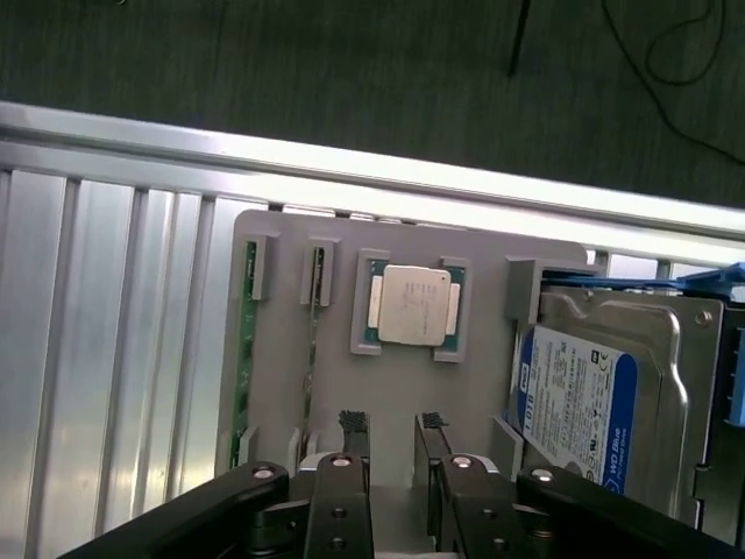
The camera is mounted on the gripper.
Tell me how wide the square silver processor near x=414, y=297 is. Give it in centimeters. 3.7 centimeters
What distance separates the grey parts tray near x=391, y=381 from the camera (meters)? 0.268 meters
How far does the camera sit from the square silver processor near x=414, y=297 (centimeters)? 25.3 centimeters
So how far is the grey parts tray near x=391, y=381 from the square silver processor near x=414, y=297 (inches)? 2.1 inches
